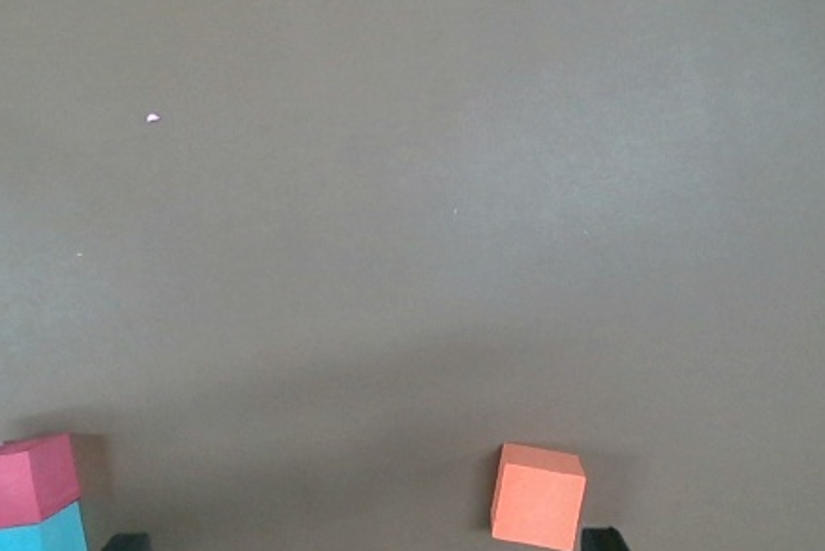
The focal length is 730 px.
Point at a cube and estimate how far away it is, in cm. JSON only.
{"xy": [19, 482], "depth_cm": 58.4}
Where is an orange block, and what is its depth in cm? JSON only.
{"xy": [540, 482], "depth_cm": 54.7}
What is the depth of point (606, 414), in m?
0.596
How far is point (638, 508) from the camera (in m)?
0.596
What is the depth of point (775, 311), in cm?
57.9
